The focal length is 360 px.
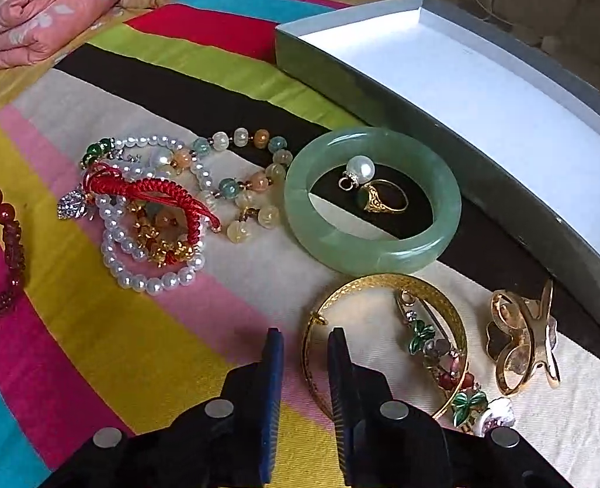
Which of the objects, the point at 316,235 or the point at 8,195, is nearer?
the point at 316,235

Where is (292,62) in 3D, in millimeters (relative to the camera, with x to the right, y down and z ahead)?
(-5, -119, 216)

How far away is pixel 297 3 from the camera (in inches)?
12.49

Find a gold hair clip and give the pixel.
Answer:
(521,339)

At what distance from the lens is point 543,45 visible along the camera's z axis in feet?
1.927

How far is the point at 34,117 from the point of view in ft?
0.765

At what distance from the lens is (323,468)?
10.5 cm

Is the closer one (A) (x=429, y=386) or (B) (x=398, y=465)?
(B) (x=398, y=465)

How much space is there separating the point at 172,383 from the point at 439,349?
0.329 feet

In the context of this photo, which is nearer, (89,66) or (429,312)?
(429,312)

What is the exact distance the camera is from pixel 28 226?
0.168m

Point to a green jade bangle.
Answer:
(317,229)

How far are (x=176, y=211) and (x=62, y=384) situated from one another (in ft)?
0.307

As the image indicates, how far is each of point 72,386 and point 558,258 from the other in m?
0.219

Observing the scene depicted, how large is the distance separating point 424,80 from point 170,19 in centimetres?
27.5

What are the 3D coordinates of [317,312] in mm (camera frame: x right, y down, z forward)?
(7, 26, 134)

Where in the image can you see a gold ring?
[383,201]

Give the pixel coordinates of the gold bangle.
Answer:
(388, 281)

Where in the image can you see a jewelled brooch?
[439,357]

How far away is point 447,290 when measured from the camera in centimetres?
13.8

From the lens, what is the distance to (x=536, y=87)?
23.0cm

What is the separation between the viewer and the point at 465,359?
11.3 cm

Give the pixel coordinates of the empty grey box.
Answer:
[416, 99]
